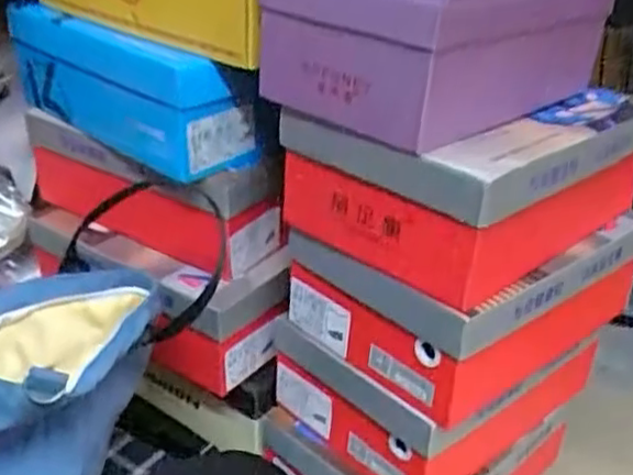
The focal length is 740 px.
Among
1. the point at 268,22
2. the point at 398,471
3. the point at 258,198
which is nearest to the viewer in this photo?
the point at 268,22

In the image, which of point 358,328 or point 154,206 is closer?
point 358,328

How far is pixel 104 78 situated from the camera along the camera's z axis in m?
0.724

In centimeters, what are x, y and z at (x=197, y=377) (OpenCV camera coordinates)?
(-12.6, 14.8, 77.9)

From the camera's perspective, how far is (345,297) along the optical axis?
2.146 feet

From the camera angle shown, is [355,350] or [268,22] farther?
[355,350]

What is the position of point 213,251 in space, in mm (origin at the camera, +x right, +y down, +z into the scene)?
(-105, 14, 753)

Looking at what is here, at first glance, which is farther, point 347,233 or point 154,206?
point 154,206

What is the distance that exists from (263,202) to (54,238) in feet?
0.929

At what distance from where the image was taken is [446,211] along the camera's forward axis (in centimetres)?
53.3

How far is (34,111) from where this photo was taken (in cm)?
84.5

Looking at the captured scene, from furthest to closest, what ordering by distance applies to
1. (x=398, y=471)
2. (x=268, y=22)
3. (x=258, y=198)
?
1. (x=258, y=198)
2. (x=398, y=471)
3. (x=268, y=22)

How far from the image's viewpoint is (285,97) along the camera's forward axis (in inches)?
24.53

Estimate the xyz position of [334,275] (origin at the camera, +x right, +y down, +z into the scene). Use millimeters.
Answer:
(16, 34, 659)

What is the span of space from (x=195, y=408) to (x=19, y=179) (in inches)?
13.84

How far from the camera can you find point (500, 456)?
0.726 metres

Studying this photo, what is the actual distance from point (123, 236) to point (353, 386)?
30.9 cm

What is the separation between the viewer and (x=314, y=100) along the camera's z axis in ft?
1.976

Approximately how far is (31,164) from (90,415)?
1.192 feet

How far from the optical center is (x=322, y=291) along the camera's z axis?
68.3 centimetres

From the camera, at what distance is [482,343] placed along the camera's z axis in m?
0.579

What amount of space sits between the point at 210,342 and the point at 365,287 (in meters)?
0.191

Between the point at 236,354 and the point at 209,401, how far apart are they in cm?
11.9
